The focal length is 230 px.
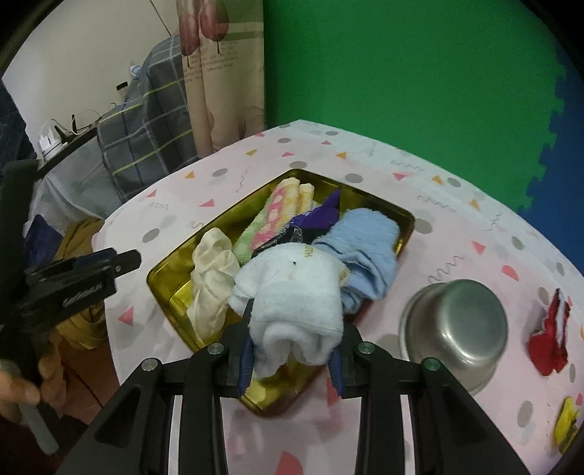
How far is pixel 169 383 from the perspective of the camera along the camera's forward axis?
0.06m

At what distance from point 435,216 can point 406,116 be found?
0.26 m

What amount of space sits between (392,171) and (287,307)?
37.1 cm

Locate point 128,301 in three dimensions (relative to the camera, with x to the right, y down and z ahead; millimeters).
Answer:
(-197, 66, 216)

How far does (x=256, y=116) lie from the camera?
620 mm

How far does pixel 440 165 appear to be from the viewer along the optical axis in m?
0.38

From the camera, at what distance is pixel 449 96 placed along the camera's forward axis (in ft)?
0.91

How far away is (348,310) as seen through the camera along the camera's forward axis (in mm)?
151

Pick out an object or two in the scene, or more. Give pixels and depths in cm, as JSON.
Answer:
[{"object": "white cloth", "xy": [292, 300], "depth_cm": 8.9}, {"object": "worktop", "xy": [471, 238], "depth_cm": 24.4}, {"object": "gold tray", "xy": [166, 289], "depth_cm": 21.1}]

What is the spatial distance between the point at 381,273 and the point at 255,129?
67.1 cm

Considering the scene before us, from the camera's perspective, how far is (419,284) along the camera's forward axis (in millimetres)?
212

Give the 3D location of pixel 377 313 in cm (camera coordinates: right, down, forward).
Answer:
(8.3, 6.3, 19.8)

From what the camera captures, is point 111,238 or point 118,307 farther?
point 111,238

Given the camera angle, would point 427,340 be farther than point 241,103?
No

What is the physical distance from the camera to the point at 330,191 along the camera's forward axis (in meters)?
0.27

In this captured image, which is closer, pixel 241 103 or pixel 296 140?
pixel 296 140

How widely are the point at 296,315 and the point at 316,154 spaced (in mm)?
397

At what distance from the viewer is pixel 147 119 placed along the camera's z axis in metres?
0.56
